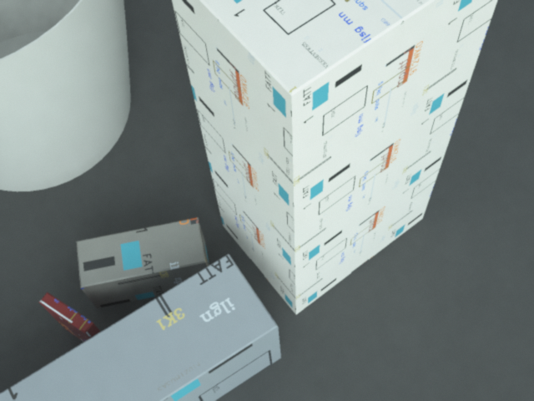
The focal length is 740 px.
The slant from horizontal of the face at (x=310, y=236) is 90°.
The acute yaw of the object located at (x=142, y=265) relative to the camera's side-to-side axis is 11°.
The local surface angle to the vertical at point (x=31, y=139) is 9°.
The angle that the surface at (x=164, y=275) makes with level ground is 89°.
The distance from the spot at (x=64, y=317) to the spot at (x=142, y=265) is 54 mm.
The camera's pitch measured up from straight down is 27°.
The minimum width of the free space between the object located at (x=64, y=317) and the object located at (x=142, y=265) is 14 mm.
